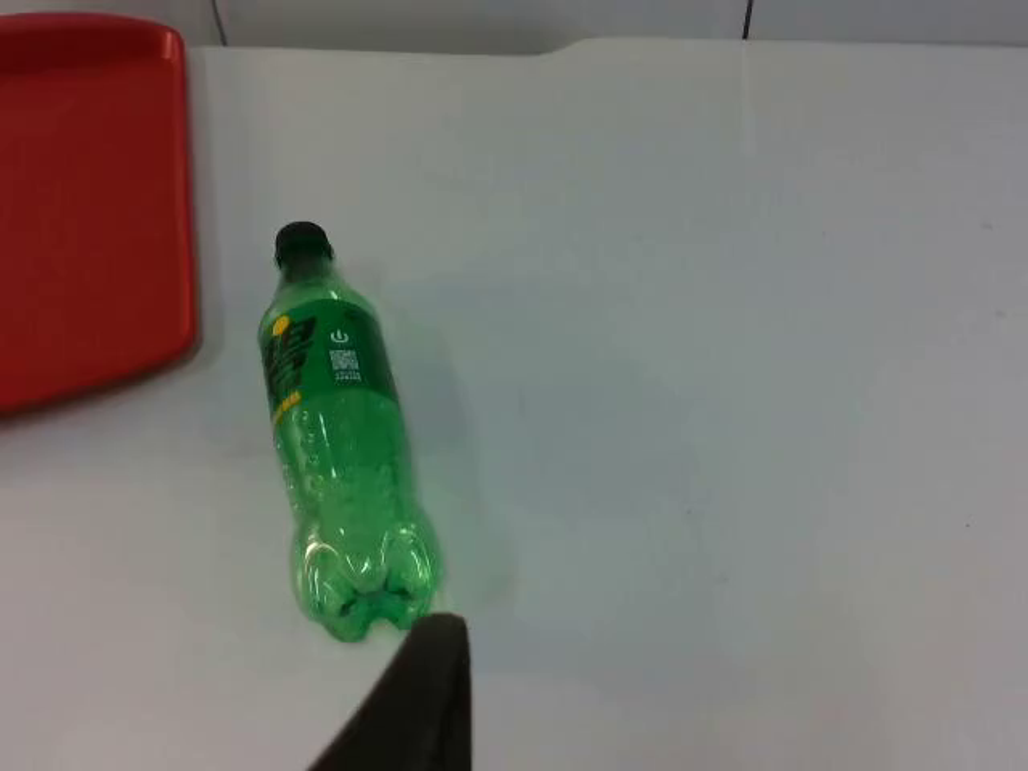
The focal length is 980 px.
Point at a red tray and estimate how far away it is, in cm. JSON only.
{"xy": [98, 305], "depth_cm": 56.0}
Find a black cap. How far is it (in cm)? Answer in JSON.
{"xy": [301, 240], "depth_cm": 53.2}
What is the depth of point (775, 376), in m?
0.52
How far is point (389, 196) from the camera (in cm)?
62.0
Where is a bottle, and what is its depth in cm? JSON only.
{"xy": [365, 553], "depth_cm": 39.9}
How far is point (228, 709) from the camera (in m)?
0.41
